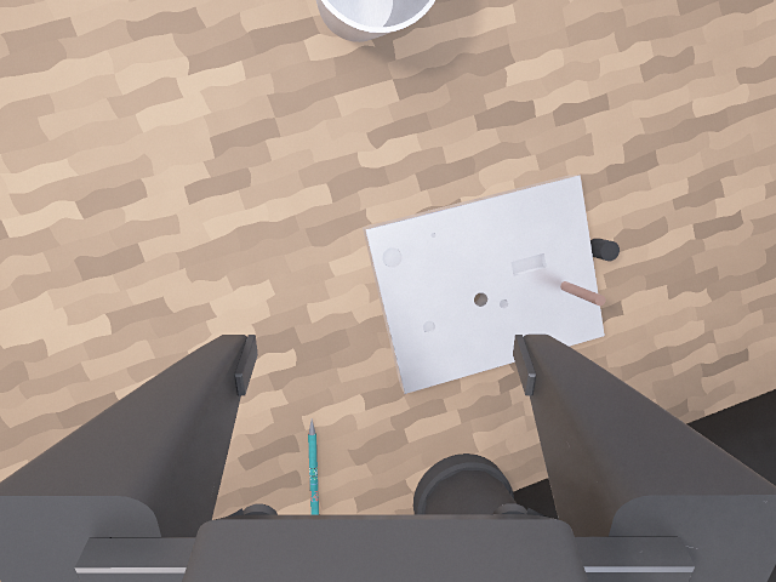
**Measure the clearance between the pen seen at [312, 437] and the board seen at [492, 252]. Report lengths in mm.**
around 80 millimetres

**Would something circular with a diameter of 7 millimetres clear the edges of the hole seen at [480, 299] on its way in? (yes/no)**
yes

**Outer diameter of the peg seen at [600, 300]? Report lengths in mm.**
around 8 millimetres

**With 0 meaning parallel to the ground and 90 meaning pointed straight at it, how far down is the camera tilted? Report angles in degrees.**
around 75°

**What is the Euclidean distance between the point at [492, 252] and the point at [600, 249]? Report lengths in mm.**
around 93 millimetres

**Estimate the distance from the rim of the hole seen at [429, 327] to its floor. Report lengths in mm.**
around 5 millimetres

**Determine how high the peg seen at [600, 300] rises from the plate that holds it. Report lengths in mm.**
around 58 millimetres

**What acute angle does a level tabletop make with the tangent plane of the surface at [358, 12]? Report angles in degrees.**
around 0°

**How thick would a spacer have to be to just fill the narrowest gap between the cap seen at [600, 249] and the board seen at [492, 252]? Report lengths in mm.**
around 5 millimetres

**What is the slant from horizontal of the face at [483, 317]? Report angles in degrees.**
around 0°

